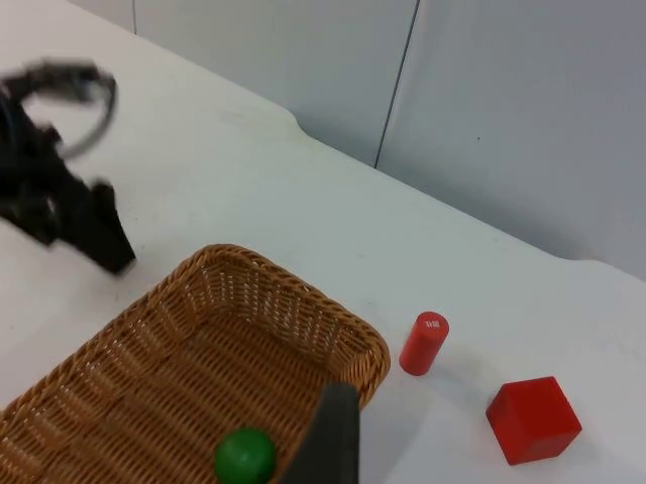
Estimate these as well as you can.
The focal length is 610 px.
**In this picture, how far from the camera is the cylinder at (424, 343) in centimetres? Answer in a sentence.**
It's about 53.0 cm away.

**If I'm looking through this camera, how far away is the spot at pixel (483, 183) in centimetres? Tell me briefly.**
Estimated at 75.3 cm.

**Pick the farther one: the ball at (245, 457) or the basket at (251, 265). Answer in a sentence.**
The more distant is the basket.

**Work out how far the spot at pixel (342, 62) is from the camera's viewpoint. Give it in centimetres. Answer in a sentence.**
Its depth is about 75.6 cm.

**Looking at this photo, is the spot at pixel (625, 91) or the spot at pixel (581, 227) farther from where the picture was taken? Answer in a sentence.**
The spot at pixel (581, 227) is more distant.

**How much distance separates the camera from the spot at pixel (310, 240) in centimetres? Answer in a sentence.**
It's about 66.5 cm away.

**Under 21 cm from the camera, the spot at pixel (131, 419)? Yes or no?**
No

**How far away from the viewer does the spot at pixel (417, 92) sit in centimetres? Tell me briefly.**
Looks like 72.7 cm.

